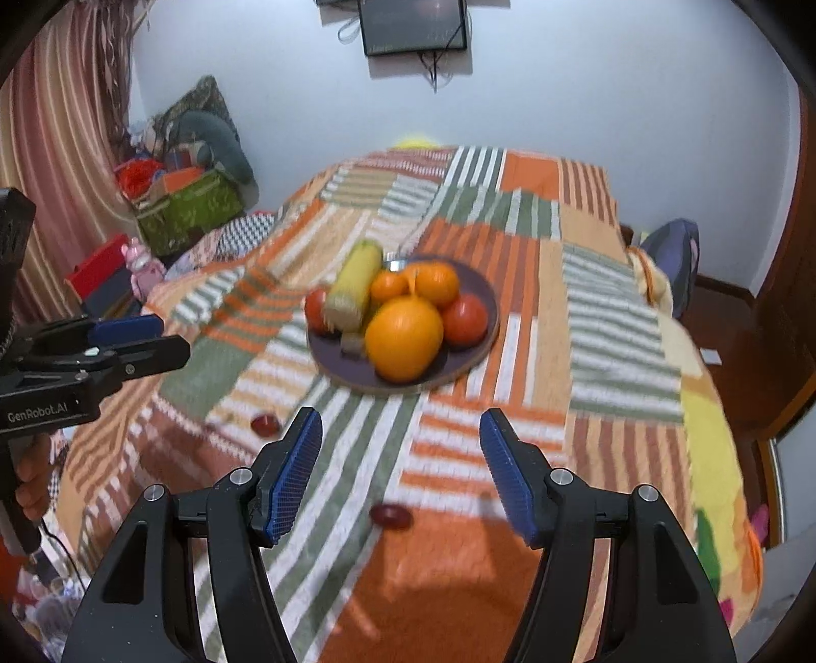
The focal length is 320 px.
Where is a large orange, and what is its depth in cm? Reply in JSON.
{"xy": [403, 334], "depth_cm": 23.5}
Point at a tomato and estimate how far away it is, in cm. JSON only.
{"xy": [465, 316], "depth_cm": 26.1}
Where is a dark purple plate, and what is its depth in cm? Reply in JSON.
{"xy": [355, 374], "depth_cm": 27.9}
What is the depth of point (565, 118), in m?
0.902
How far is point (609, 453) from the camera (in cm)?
19.6
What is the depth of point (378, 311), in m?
0.254
